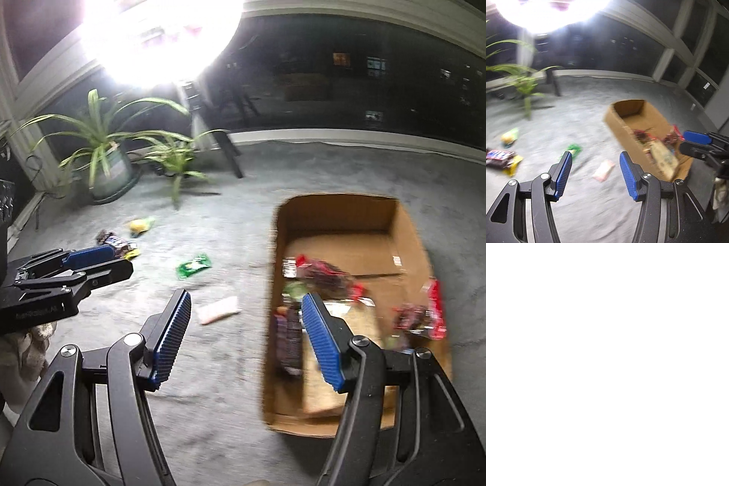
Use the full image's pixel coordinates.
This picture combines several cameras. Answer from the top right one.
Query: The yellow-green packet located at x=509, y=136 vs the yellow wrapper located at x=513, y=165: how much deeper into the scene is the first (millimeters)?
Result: 29
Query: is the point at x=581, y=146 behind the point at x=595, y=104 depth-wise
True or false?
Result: False.
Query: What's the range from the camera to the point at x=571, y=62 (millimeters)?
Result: 452
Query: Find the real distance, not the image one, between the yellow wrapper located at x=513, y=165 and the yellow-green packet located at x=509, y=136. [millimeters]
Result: 69
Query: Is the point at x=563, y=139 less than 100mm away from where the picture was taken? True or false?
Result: False.
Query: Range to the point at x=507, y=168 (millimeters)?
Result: 143
